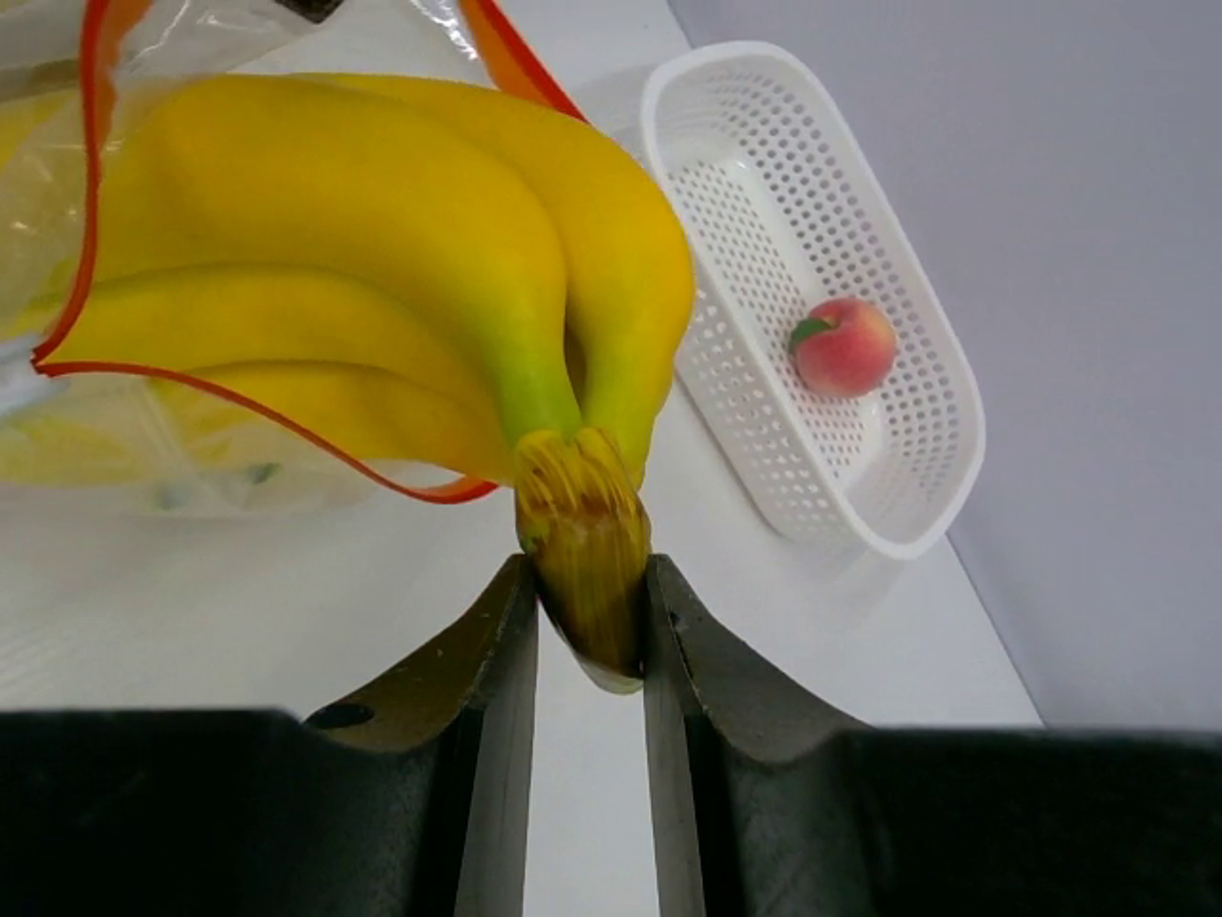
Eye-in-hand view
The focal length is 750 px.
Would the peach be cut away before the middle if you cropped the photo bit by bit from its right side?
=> yes
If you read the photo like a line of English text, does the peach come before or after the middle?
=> after
